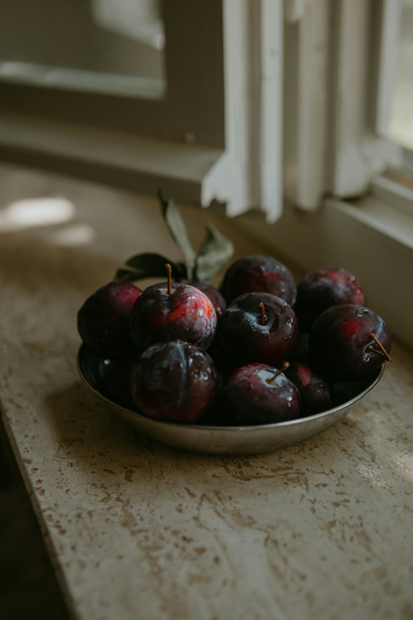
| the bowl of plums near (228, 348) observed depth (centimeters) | 56.6 |
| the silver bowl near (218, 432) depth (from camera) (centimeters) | 53.0 |
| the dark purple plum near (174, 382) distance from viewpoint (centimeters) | 52.4 |
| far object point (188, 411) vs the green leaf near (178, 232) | green leaf near (178, 232) |
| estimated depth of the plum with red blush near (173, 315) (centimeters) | 55.3 |
